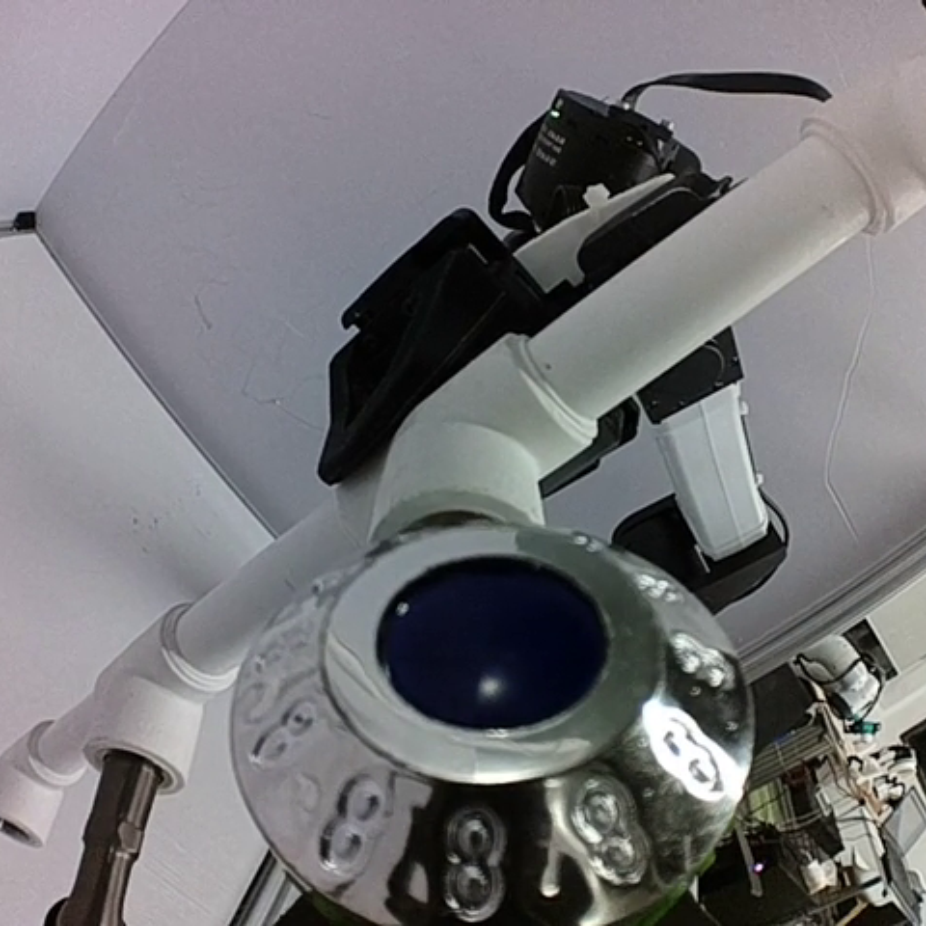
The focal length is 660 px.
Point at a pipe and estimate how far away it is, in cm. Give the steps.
Pixel: (693, 288)
Edges: (672, 236), (734, 323)
Size in the image = √((734 − 672)² + (323 − 236)²) = 107 px
True size ≈ 2.7 cm
Distance from the camera = focal length × true size / size in the image = 660 × 2.7 / 107 = 16.7 cm
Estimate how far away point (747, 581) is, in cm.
44.2
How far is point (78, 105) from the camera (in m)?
0.60
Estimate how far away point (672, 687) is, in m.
0.09
